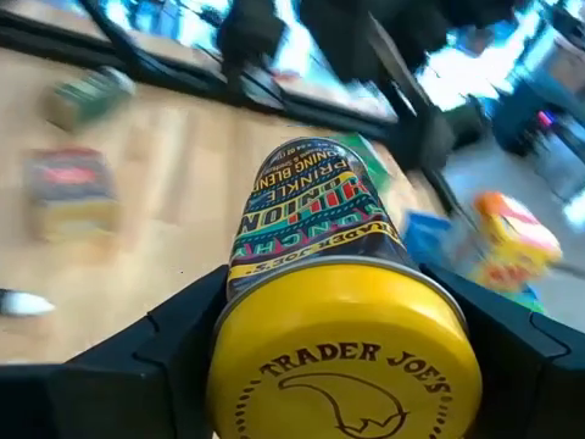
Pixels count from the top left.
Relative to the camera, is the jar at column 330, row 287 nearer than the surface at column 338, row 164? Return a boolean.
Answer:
true
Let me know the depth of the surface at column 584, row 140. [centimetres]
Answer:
roughly 301.6 centimetres
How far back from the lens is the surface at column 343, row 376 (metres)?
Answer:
roughly 0.065 metres
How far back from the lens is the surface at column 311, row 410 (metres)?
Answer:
roughly 0.068 metres
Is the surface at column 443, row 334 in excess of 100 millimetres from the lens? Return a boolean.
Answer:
false
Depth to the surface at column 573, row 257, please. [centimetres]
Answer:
roughly 239.9 centimetres
